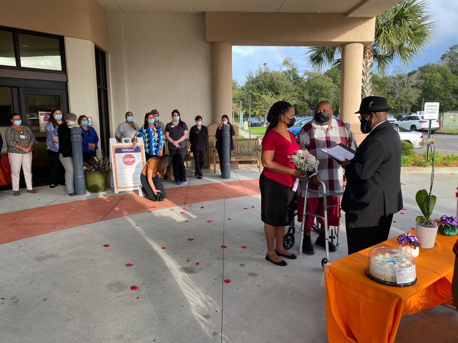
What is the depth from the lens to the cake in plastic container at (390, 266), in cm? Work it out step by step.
Edges: (365, 270), (416, 270)
Real size parallel to the image plane ≈ 35.9 cm
Size in pixels = 416 - 365 = 51 px
Focal length ≈ 340 px
Depth = focal length × real size / size in pixels = 340 × 35.9 / 51 = 239.3 cm
